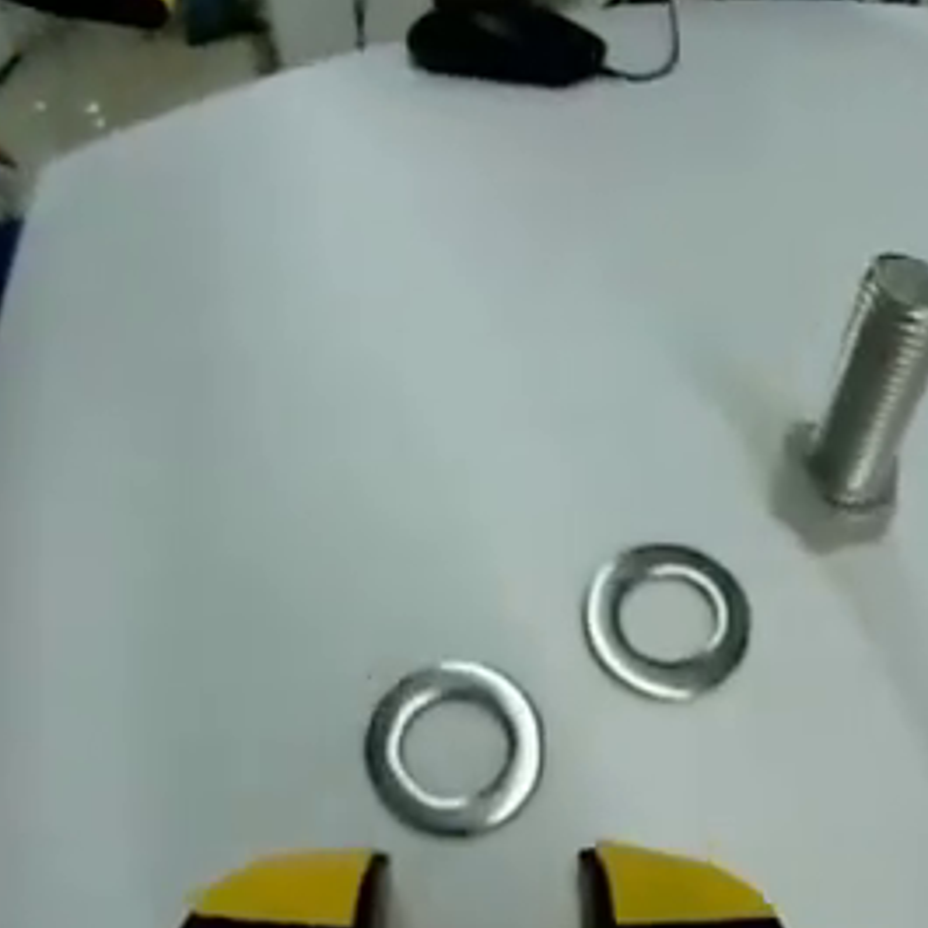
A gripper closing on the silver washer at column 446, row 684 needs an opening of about 0.04 metres.
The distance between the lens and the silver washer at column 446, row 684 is 0.15 metres.
